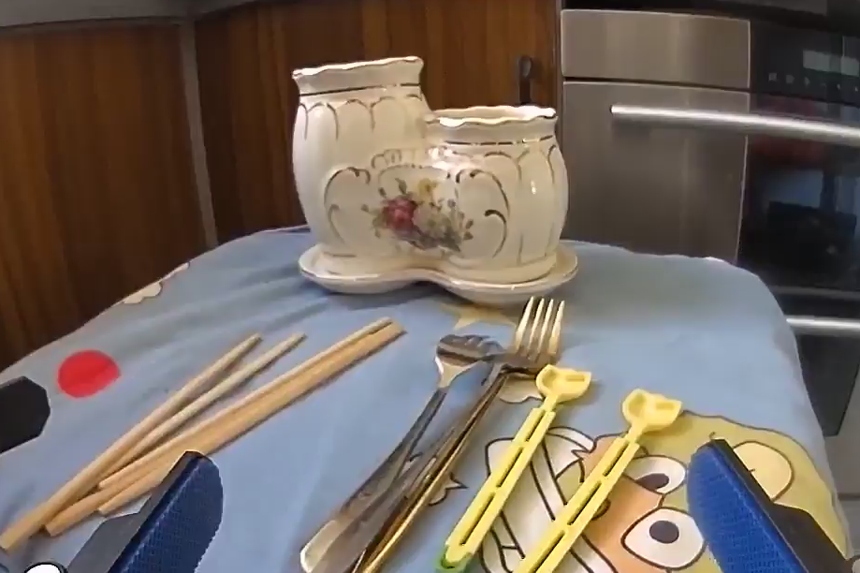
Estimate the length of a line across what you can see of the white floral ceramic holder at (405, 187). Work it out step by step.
Actual span ≈ 16.4 cm
Edge pixels: (294, 168), (566, 173)
Span in the image = √((566 − 294)² + (173 − 168)²) = 272 px
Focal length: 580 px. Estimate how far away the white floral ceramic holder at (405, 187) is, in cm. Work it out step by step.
Depth = focal length × actual span / span in the image = 580 × 16.4 / 272 = 35.0 cm
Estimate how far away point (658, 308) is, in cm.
34.3
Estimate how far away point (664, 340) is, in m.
0.30
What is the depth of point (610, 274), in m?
0.39
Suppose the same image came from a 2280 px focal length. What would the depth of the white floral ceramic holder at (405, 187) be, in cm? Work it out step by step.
Depth = focal length × actual span / span in the image = 2280 × 16.4 / 272 = 137.5 cm
